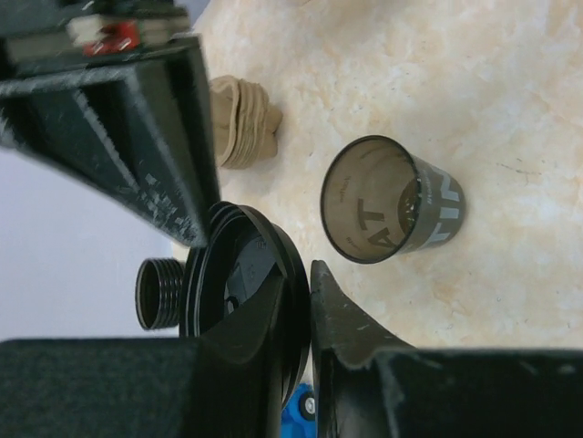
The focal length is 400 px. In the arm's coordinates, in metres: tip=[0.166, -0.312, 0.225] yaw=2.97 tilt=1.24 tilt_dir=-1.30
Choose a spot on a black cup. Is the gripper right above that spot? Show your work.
Black cup: at (391, 198)
Spot straight below the gripper: (526, 275)
Gap right in the picture ≈ -0.095 m
Gap up in the picture ≈ 0.068 m
Picture right, in the arm's axes = (cos(yaw), sin(yaw)) = (cos(2.97), sin(2.97)) = (-0.985, 0.171)
Picture up, in the arm's axes = (-sin(yaw), cos(yaw)) = (-0.171, -0.985)
Move = gap right × picture right + gap up × picture up = -0.095 × (-0.985, 0.171) + 0.068 × (-0.171, -0.985) = (0.082, -0.083) m
Goal = tip + move = (0.166, -0.312) + (0.082, -0.083) = (0.248, -0.395) m
Length of the move = √(0.082² + (-0.083)²) = 0.117 m
Lined up (within 0.02 m)? 0.117 ≥ 0.02, so no
